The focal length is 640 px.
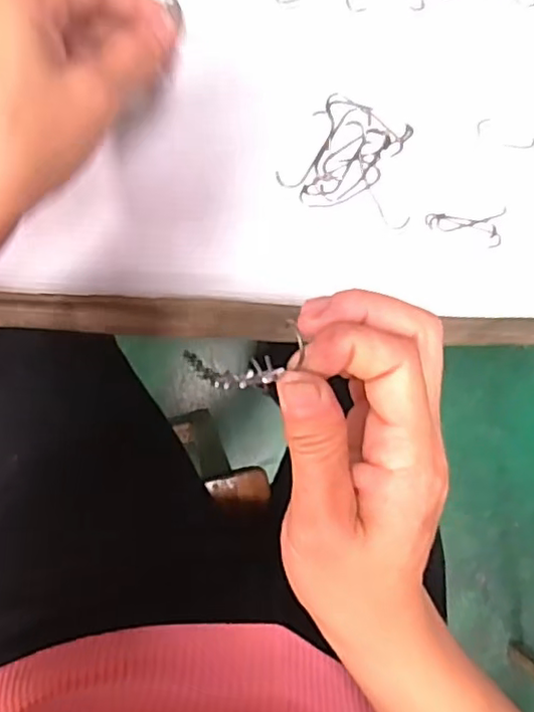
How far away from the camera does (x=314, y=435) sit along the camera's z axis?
8.50 inches

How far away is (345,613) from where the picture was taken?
0.224 m

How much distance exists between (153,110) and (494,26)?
0.205 metres

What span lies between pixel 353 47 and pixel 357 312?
21.0 centimetres

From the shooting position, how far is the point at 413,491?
0.209 m

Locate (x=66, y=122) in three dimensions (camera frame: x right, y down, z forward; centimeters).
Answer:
(-7.0, -8.2, 21.9)

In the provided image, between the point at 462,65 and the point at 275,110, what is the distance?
0.114m

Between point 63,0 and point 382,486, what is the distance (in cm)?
20.6

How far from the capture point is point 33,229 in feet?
1.068

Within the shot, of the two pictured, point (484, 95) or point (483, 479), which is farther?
point (483, 479)

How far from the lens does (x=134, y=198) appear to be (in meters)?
0.333

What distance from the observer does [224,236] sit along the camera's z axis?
342 millimetres

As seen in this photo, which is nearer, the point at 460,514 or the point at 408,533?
the point at 408,533

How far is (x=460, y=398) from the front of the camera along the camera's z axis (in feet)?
3.779

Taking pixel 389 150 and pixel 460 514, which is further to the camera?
pixel 460 514

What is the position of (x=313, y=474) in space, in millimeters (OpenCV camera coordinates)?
(15, 39, 215)

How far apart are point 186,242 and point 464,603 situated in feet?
3.413

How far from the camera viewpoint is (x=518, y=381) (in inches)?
46.82

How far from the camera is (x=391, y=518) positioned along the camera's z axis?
0.689ft

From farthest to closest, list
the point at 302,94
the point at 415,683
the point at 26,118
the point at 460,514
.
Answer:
the point at 460,514 > the point at 302,94 > the point at 415,683 > the point at 26,118

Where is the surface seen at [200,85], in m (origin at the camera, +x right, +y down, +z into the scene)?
(-0.036, -0.146, 0.339)

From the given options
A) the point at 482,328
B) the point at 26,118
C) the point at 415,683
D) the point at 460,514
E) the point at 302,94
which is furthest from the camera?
the point at 460,514

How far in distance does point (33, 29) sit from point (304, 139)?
0.171 meters
